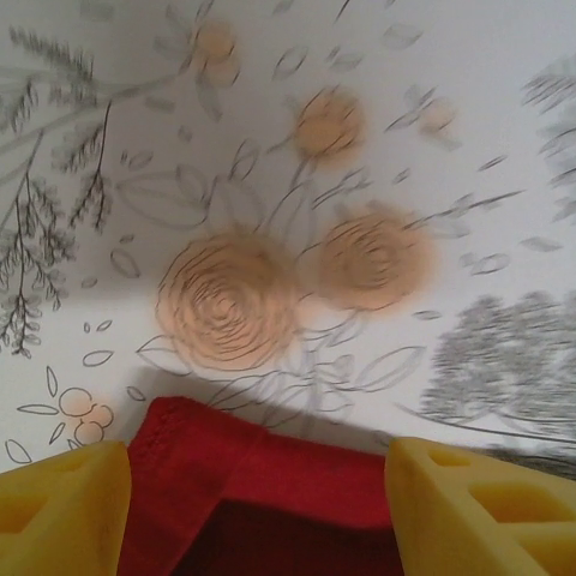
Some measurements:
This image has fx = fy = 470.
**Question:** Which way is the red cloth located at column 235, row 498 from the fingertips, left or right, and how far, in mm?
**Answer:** left by 6 mm

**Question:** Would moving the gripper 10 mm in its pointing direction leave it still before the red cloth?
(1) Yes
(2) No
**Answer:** 1

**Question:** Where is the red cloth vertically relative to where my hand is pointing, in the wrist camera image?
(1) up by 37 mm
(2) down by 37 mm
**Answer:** 2

